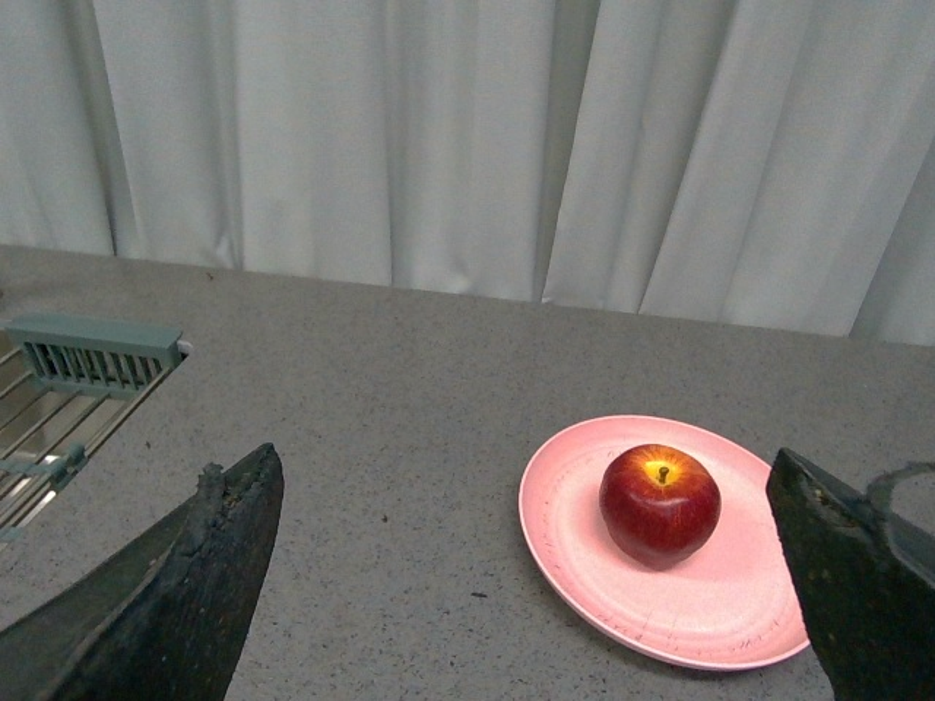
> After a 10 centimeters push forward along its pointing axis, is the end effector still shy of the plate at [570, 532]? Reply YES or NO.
YES
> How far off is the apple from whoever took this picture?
38.4 centimeters
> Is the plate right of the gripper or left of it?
right
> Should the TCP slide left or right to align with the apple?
right
